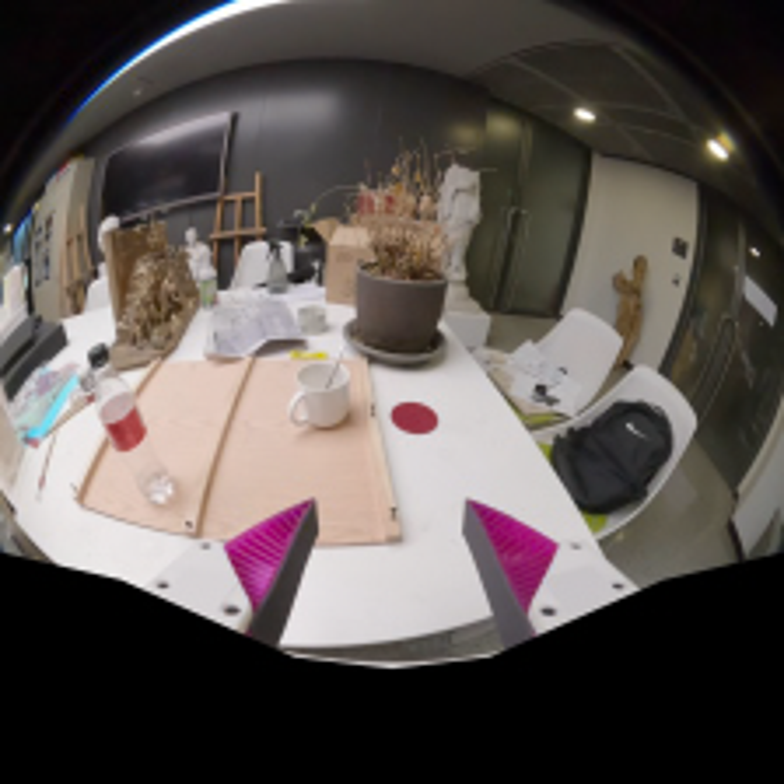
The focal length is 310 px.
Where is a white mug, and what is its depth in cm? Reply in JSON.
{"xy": [323, 407], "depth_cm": 48.1}
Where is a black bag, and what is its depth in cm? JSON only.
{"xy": [607, 463], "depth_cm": 74.9}
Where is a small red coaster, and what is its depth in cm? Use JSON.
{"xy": [411, 418], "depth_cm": 57.4}
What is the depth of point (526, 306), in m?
3.439
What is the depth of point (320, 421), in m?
0.498
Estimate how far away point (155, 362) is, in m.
0.591
